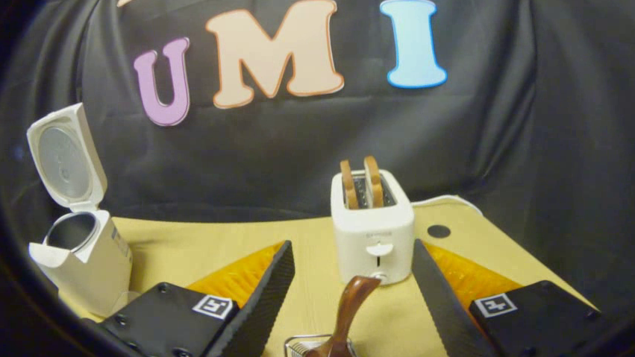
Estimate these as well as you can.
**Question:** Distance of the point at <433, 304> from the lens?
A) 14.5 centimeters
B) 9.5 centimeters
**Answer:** B

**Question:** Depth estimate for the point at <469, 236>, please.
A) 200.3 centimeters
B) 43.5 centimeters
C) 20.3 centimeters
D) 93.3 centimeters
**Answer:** B

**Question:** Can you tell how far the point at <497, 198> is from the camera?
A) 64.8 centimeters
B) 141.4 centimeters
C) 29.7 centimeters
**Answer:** A

